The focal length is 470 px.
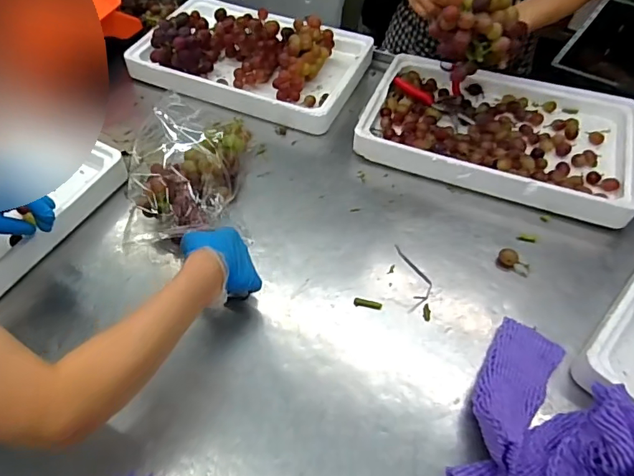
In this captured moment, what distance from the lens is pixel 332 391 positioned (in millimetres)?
619

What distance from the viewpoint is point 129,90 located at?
106.1 centimetres

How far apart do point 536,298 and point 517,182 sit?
220 millimetres

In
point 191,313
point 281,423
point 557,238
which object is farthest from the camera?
point 557,238

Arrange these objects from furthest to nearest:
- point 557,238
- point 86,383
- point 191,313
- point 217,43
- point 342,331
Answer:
point 217,43, point 557,238, point 342,331, point 191,313, point 86,383

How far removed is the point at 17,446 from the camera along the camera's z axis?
1.337 feet

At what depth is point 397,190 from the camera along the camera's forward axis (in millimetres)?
891

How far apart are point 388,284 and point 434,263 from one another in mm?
88

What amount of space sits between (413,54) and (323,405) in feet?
2.85

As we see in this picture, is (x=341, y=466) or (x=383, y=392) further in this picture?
(x=383, y=392)

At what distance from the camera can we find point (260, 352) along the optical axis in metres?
0.65

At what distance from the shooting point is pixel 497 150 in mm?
917

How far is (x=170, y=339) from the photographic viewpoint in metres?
0.50

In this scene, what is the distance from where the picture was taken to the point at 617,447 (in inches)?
18.38

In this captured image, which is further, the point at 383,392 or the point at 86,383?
the point at 383,392

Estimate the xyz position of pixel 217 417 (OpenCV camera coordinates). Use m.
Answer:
(-0.128, 0.229, 0.591)

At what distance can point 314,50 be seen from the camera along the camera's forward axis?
3.364 feet

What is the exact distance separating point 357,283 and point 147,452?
0.37 m

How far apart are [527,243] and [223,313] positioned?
1.649ft

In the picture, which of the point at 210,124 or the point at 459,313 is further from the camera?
the point at 210,124

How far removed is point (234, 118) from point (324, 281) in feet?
1.44

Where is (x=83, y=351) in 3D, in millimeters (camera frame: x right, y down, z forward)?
(-228, 111, 447)

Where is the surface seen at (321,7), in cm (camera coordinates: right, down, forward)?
(1.4, -102.6, 213.3)
